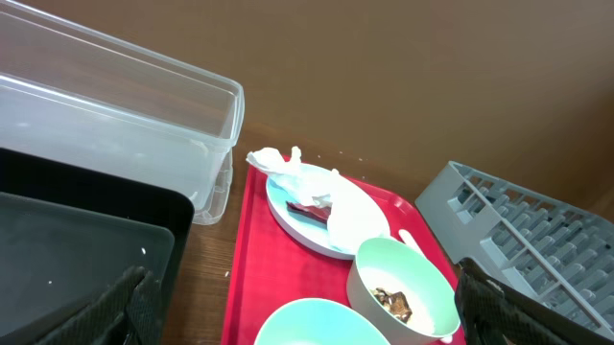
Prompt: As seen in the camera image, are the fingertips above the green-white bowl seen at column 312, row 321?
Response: yes

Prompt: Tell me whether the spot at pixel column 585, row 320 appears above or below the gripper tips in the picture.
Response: below

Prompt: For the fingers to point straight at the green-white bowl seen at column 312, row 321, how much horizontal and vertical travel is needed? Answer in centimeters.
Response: right 0.4cm, then down 14.2cm

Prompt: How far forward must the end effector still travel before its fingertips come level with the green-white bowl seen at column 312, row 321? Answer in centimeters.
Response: 9.9cm

